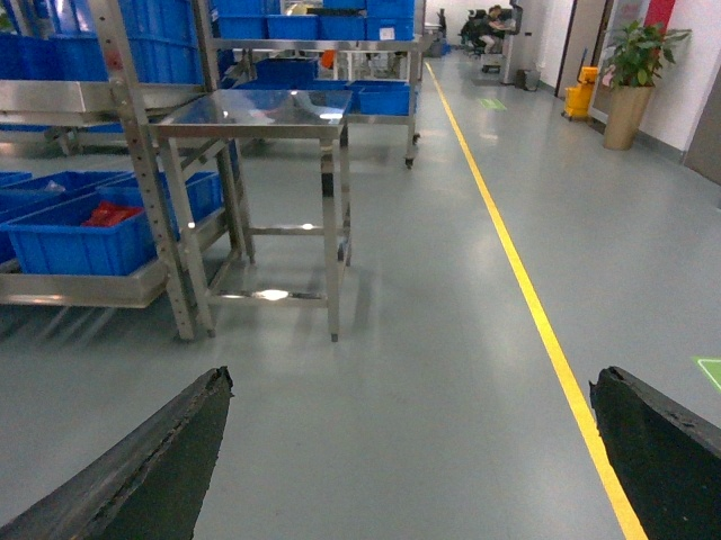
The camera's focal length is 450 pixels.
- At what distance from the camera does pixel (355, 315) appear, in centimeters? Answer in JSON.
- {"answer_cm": 182.7}
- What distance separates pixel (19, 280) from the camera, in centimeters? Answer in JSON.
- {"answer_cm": 137.4}
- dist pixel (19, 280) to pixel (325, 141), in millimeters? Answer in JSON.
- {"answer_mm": 1022}
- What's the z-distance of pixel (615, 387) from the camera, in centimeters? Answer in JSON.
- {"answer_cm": 9.4}
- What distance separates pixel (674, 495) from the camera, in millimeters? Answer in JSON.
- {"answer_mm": 79}
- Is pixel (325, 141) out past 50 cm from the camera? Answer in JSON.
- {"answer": true}
